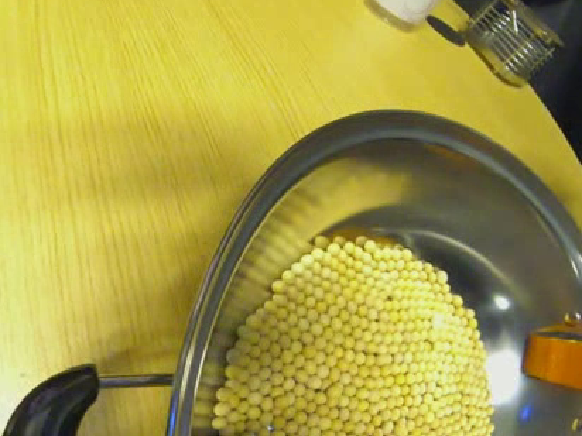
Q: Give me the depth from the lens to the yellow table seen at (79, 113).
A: The distance from the camera to the yellow table seen at (79, 113) is 192 millimeters.
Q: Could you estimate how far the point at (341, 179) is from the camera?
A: From the viewpoint of this photo, the point at (341, 179) is 181 millimeters away.
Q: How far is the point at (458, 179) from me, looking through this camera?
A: From the lens, the point at (458, 179) is about 205 millimeters away.
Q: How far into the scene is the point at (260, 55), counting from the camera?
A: From where the picture was taken, the point at (260, 55) is about 273 millimeters away.
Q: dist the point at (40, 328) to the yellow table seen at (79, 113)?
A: A string stretched from the point at (40, 328) to the yellow table seen at (79, 113) would measure 117 millimeters.
